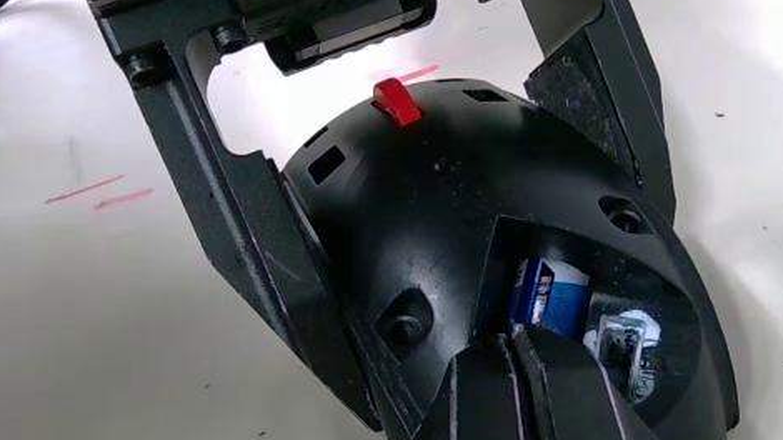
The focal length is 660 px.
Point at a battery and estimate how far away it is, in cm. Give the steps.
Pixel: (550, 299)
Edge pixels: (513, 289), (587, 304)
Size in the image = sqrt((587 - 513)**2 + (304 - 289)**2) = 76 px
Actual size ~ 1.2 cm
Depth = focal length * actual size / size in the image = 660 * 1.2 / 76 = 10.4 cm
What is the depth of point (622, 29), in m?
0.115
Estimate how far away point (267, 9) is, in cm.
10.9
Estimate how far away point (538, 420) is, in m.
0.070
